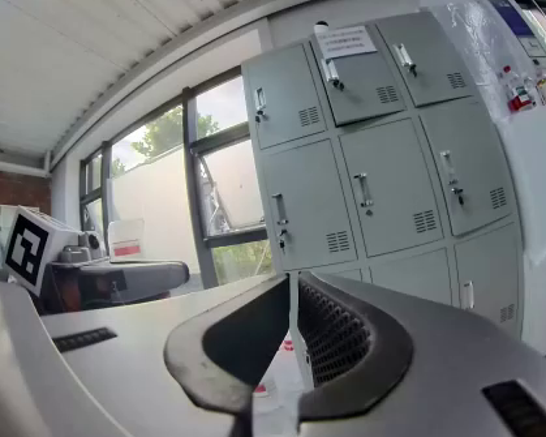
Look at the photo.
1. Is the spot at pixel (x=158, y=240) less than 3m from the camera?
Yes
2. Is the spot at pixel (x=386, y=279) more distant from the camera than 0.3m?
Yes
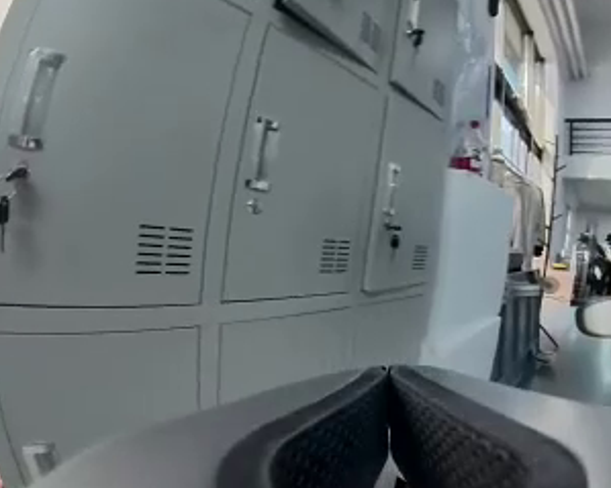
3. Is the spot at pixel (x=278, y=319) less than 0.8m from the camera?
Yes
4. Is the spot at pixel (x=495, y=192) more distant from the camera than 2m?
No
